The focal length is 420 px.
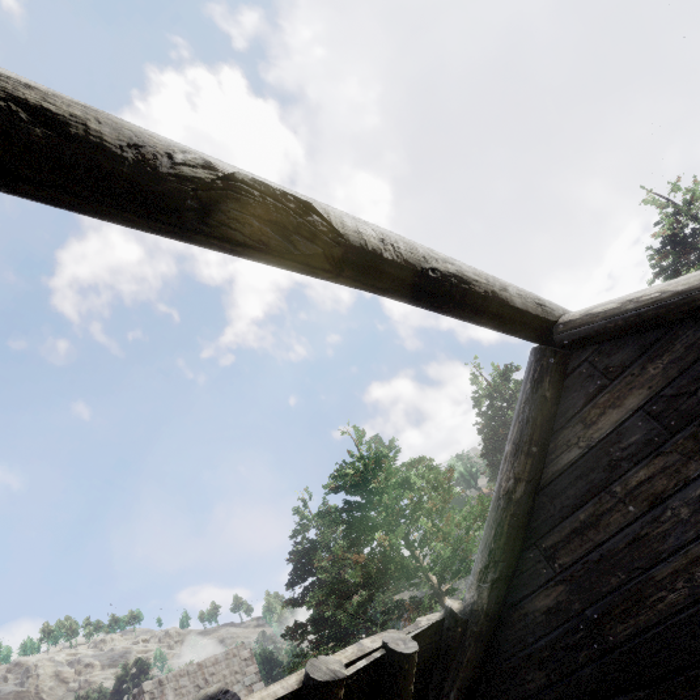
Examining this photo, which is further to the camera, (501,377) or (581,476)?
(501,377)

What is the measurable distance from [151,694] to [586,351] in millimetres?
25985

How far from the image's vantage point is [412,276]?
111 inches

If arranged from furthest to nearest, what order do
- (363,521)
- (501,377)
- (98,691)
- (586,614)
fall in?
(98,691) > (501,377) > (363,521) > (586,614)

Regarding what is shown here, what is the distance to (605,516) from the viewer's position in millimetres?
3420

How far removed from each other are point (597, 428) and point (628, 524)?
0.78 metres

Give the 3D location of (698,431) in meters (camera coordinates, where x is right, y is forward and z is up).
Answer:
(2.61, 3.10, -0.61)

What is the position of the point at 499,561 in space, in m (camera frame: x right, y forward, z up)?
(1.38, 3.82, -1.96)

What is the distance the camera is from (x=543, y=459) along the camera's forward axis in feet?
12.7

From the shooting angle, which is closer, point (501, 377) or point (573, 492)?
point (573, 492)

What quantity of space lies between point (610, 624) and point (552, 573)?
1.68 ft

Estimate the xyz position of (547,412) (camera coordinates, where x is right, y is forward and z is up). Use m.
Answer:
(1.84, 3.86, -0.58)

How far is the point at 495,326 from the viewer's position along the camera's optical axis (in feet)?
11.9

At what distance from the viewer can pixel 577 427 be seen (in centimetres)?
372

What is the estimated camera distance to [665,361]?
3.34 metres

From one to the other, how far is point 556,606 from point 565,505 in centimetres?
85

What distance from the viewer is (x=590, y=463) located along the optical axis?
358 cm

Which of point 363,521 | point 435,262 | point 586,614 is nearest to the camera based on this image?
point 435,262

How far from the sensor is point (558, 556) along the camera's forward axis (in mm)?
3617

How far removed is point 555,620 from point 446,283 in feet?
10.0

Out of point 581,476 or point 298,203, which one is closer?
point 298,203

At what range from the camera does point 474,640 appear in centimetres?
382

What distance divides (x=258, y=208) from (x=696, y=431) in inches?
137
